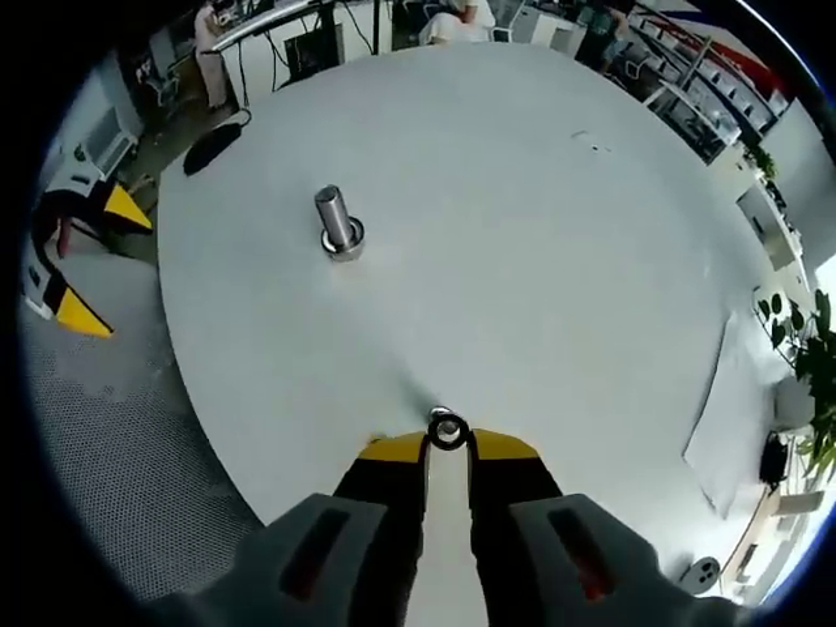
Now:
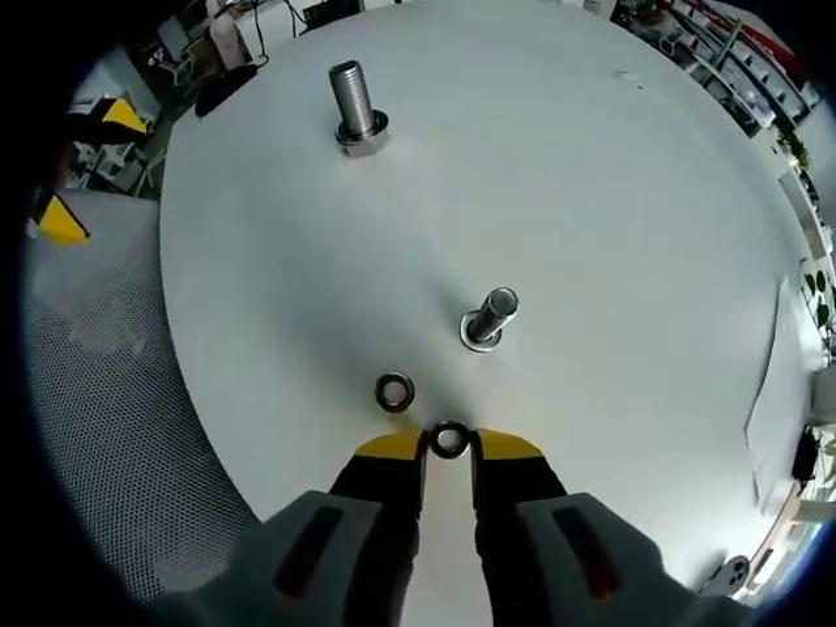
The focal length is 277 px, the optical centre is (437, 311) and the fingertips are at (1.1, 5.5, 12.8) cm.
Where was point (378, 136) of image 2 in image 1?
[356, 247]
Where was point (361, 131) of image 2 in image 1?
[342, 243]
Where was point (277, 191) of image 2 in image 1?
[273, 287]
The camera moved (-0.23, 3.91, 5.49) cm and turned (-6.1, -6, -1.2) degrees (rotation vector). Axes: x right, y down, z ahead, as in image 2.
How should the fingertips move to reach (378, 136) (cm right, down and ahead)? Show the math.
Same point in image 1: (356, 247)
Lens distortion: too large to triangulate
Depth by eye ≈ 15.0 cm
Right of the camera ≈ -3.8 cm
Down from the camera ≈ -11.4 cm
Offset = (right, down, depth) - fingertips = (-3.8, -11.4, 15.0) - (1.1, 5.5, 12.8) = (-4.9, -16.9, 2.2) cm
Would closing now pinch that exact spot? no
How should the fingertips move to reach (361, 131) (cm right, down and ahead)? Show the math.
Same point in image 1: (342, 243)
Lens distortion: too large to triangulate
Depth by eye ≈ 14.5 cm
Right of the camera ≈ -4.9 cm
Down from the camera ≈ -11.6 cm
Offset = (right, down, depth) - fingertips = (-4.9, -11.6, 14.5) - (1.1, 5.5, 12.8) = (-6.0, -17.1, 1.7) cm
Would closing now pinch that exact spot? no
